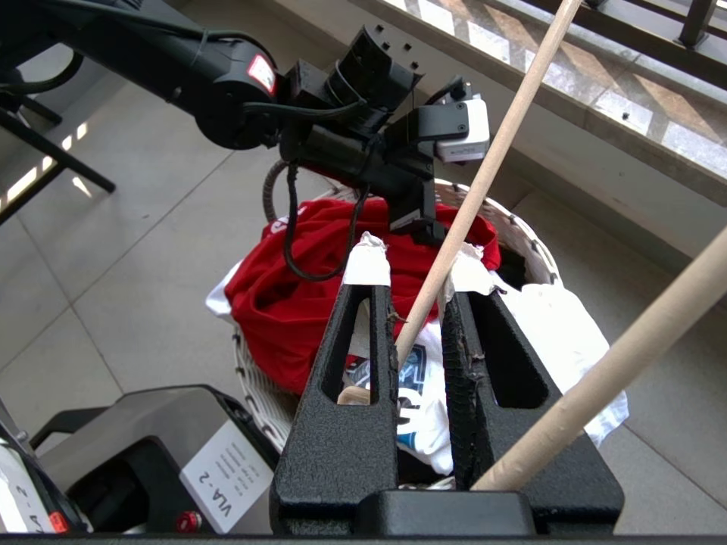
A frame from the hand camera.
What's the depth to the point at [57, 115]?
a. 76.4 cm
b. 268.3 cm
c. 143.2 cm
c.

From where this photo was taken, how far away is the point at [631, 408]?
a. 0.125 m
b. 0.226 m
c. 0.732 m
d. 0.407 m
c.

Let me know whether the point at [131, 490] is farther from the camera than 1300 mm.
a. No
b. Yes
a.

